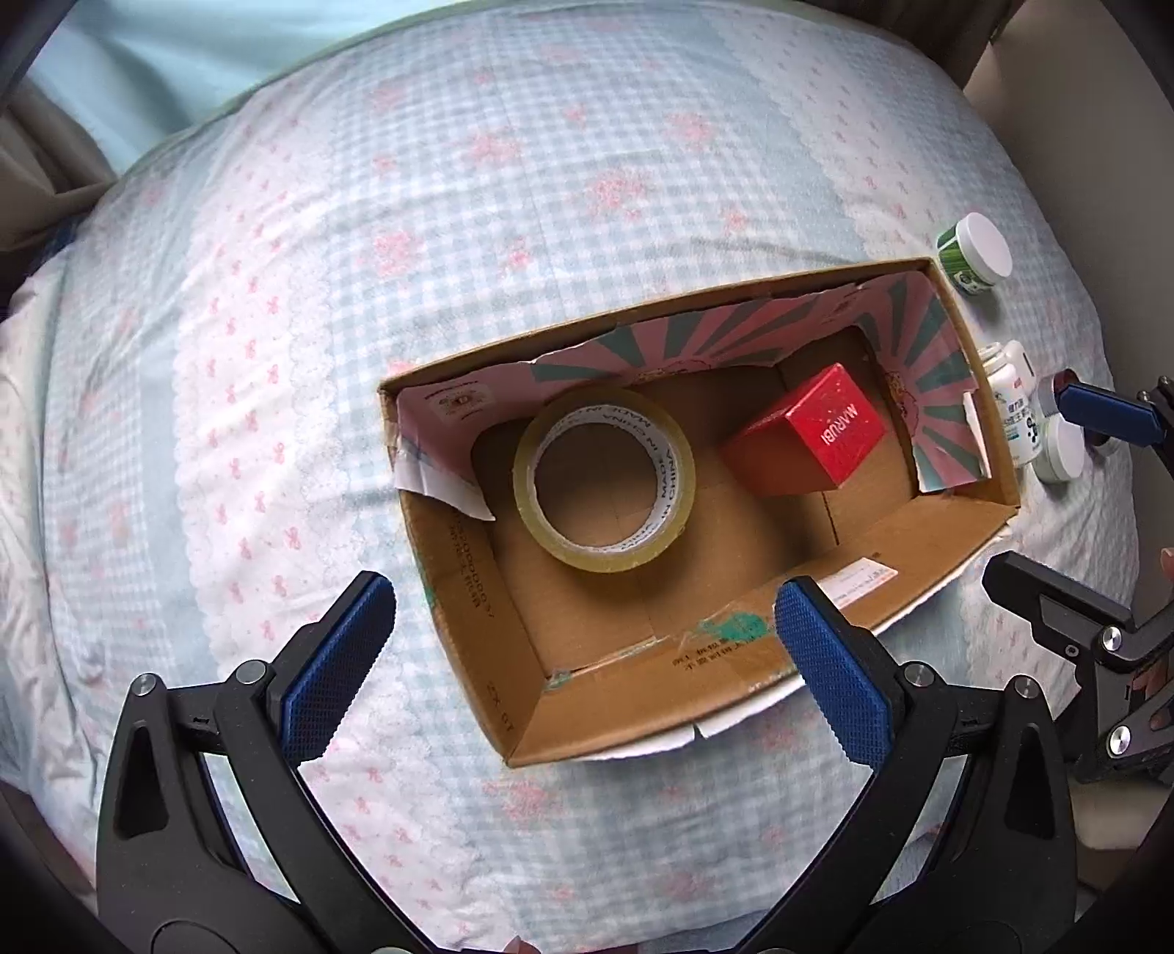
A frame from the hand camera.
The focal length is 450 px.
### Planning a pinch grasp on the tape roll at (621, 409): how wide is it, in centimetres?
Looks like 10 centimetres.

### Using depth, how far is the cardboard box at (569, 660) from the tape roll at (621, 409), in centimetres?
approx 17 centimetres

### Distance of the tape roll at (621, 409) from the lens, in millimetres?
The tape roll at (621, 409) sits about 253 millimetres away.

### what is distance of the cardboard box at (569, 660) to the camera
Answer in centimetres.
Depth: 28 centimetres.

